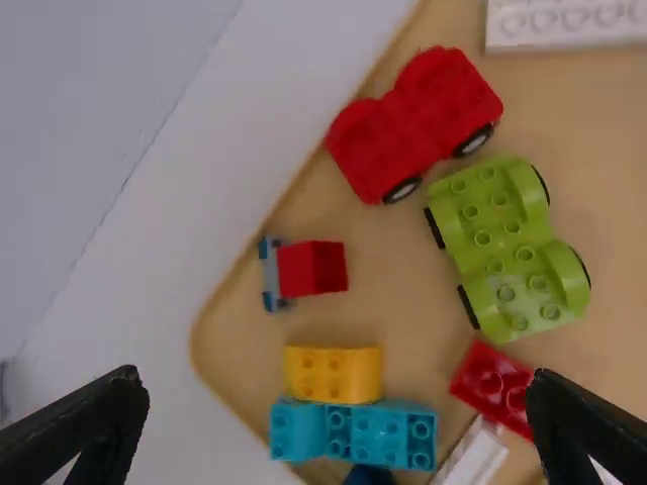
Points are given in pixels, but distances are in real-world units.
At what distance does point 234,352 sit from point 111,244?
141mm

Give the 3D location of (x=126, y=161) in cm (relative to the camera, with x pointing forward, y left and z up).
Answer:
(32.2, 16.9, 7.0)

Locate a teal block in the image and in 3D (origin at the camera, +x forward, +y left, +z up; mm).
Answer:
[354, 435], at (234, -13, -113)

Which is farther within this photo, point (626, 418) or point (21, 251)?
point (21, 251)

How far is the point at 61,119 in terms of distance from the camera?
0.341 metres

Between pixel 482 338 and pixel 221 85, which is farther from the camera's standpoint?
pixel 221 85

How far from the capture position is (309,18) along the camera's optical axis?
28.2 cm

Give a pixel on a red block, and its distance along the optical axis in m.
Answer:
[492, 388], 0.209 m

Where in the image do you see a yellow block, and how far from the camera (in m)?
(334, 375), 0.239 m

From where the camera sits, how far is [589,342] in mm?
217

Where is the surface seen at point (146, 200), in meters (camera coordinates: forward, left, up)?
(0.316, 0.150, 0.037)

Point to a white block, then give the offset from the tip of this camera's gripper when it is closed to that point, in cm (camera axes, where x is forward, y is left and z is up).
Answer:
(566, 22), offset (12.4, -13.1, 16.0)

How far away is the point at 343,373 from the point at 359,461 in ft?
0.169

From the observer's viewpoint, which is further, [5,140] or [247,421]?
[5,140]

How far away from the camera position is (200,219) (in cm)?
29.9

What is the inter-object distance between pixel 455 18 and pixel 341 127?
0.336ft

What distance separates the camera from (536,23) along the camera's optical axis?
22.2 cm

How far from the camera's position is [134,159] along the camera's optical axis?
1.050 ft

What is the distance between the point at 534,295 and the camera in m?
0.206

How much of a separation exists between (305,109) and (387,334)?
0.541 feet

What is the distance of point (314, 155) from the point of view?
0.274 metres
